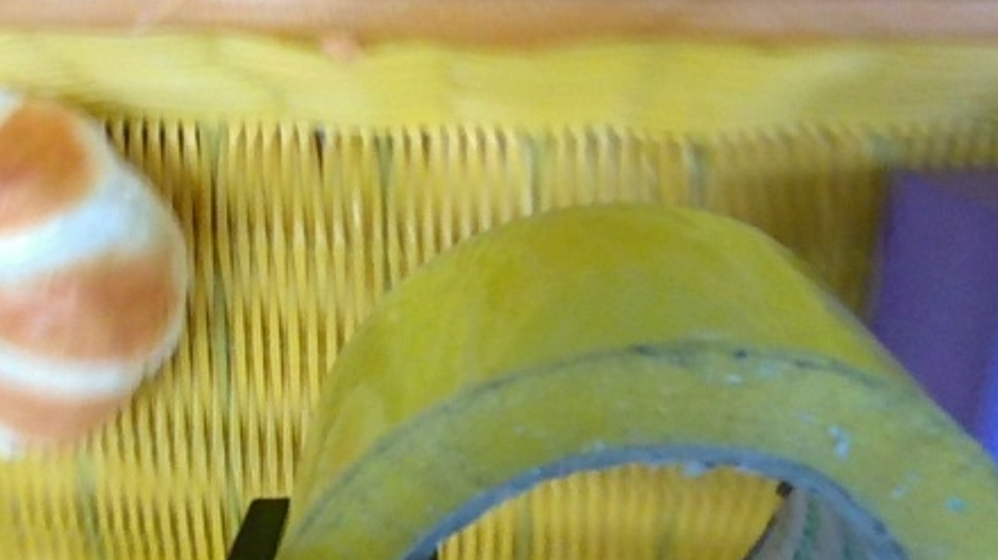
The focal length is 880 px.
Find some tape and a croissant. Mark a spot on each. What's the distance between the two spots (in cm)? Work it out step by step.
Tape: pixel (584, 336), depth ≈ 11.0 cm
Croissant: pixel (64, 243), depth ≈ 20.5 cm
Offset in the image plane ≈ 10.2 cm
Depth offset = 20.5 − 11.0 = 9.5 cm
Straight-line distance = √(offset in the image plane² + depth offset²) = √(10.2² + 9.5²) = 13.9 cm
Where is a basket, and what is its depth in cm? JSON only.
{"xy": [332, 132], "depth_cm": 23.7}
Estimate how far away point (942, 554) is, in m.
0.113
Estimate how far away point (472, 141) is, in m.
0.236
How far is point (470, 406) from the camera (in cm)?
10.9
